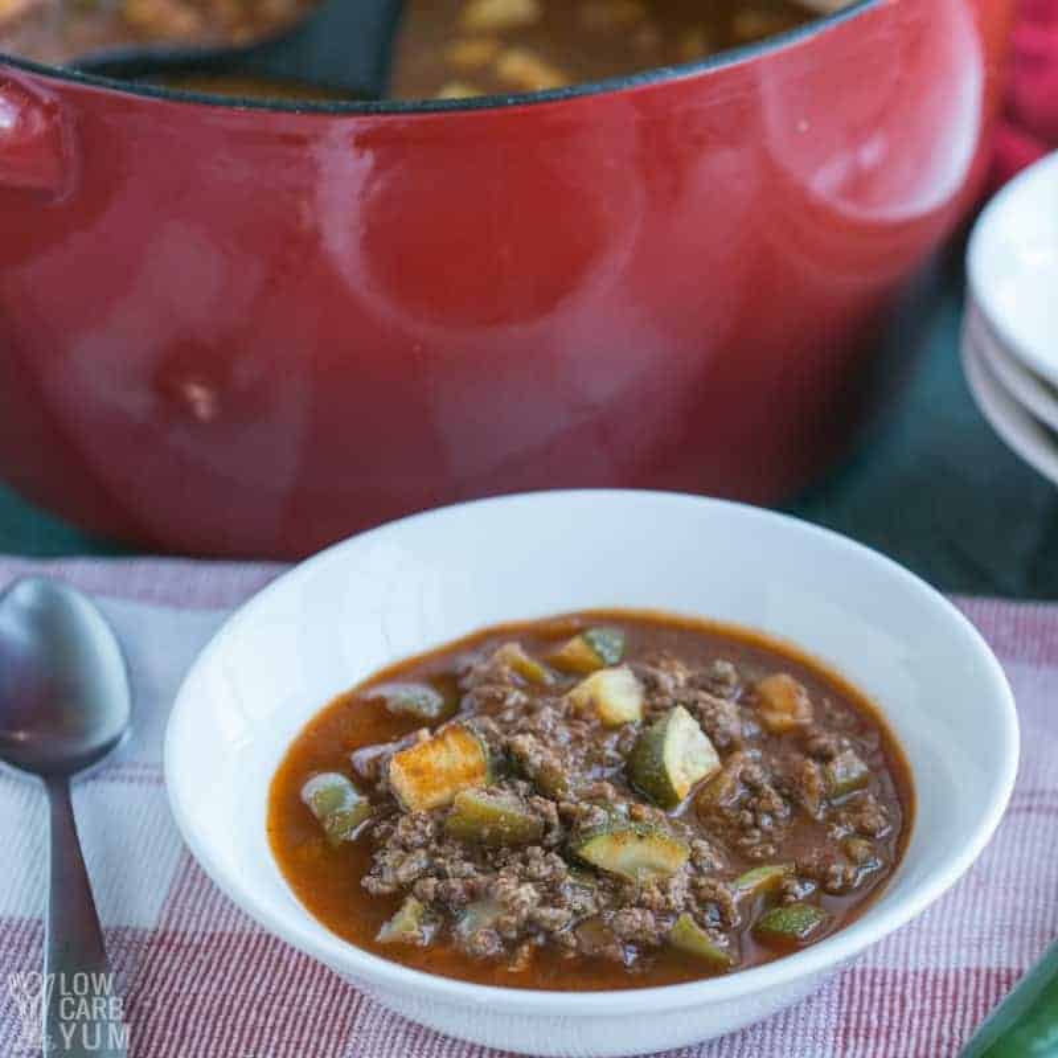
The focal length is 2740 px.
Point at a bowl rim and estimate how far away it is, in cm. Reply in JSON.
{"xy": [626, 999], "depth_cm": 53.0}
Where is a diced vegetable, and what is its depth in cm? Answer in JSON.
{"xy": [632, 851], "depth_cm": 57.1}
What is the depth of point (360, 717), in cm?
63.2
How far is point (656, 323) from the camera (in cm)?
68.6
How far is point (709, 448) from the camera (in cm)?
73.0
